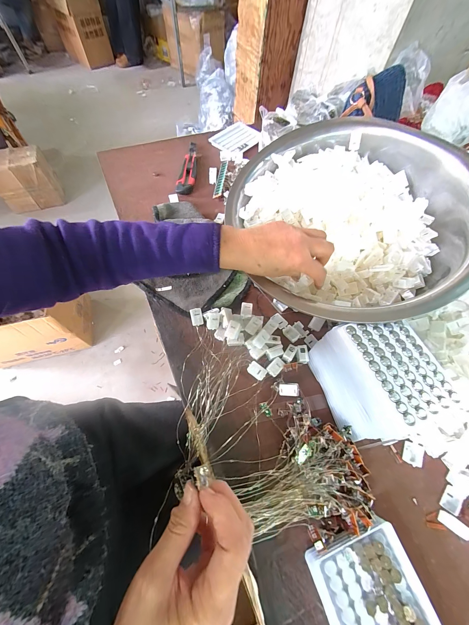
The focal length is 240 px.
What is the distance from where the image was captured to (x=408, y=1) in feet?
2.058

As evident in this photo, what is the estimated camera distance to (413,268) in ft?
1.131

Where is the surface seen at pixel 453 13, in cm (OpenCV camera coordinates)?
(64.2, -87.6, 69.8)

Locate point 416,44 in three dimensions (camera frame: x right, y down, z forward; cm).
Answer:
(54.9, -80.9, 71.9)

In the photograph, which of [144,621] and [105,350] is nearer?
[144,621]

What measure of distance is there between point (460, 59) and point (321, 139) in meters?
0.914

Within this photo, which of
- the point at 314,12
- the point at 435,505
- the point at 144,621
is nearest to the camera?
the point at 144,621

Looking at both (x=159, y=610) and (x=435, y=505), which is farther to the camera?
(x=435, y=505)

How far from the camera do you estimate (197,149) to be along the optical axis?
610 millimetres

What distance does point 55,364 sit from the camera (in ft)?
3.449

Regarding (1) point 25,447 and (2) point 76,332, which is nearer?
(1) point 25,447

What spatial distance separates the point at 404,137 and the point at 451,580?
1.953 ft

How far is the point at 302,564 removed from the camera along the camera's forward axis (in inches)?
10.32

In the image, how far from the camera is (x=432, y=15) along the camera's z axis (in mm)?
677

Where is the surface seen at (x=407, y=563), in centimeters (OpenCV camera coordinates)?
(18.2, 26.4, 25.0)

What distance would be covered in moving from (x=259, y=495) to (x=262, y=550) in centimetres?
6.4

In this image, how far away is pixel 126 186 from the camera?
1.769 feet

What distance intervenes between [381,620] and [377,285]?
1.202ft

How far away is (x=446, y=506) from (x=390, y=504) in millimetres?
71

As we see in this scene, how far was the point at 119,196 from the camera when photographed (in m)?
0.529

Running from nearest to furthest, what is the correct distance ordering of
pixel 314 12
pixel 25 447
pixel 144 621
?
pixel 144 621 < pixel 25 447 < pixel 314 12

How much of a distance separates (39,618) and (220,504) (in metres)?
0.196

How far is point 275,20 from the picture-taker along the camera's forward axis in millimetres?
894
